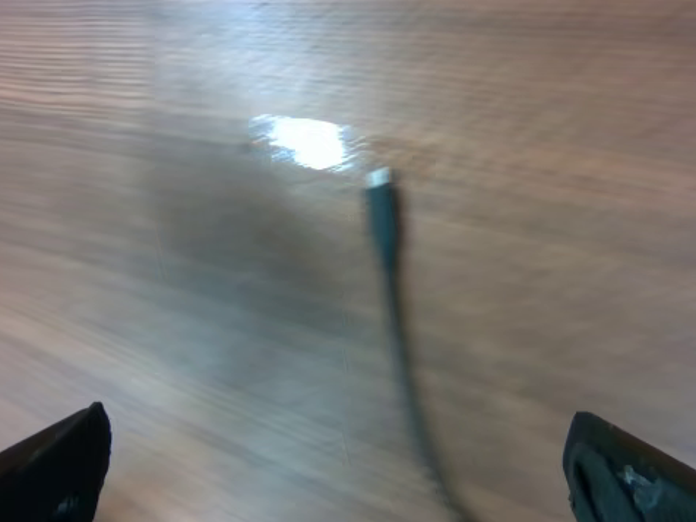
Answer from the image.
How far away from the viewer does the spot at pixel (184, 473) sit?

It's 10.6 in away.

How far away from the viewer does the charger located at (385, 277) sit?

It's 8.0 in away.

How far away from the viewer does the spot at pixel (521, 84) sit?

It's 6.7 in away.

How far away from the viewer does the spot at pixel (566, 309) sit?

It's 7.0 in away.

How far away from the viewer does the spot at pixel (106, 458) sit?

It's 3.7 in away.

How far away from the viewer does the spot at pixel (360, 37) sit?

It's 7.4 in away.

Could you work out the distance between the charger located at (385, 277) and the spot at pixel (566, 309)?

Approximately 2.8 in.

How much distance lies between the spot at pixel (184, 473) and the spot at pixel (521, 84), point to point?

10.3 in

